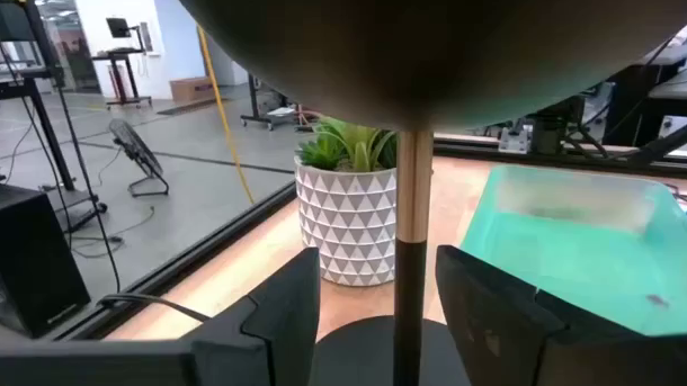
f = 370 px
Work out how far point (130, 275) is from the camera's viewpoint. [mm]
Estimated at 1761mm.
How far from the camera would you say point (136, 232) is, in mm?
It's roughly 2142mm from the lens.
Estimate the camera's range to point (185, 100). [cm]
539.1cm, roughly.
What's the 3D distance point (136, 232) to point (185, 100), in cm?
roughly 379.7cm
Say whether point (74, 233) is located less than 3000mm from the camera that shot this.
yep
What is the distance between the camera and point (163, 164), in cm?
The camera is 323.5cm from point (163, 164).
